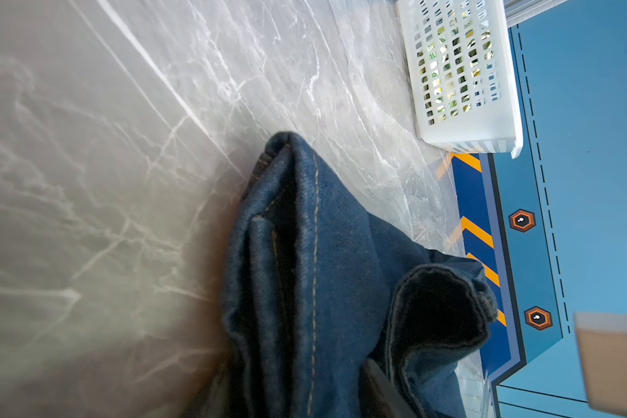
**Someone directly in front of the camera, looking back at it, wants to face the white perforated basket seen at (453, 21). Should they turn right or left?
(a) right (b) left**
(b) left

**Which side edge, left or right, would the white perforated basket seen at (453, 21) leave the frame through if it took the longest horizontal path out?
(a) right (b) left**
(b) left

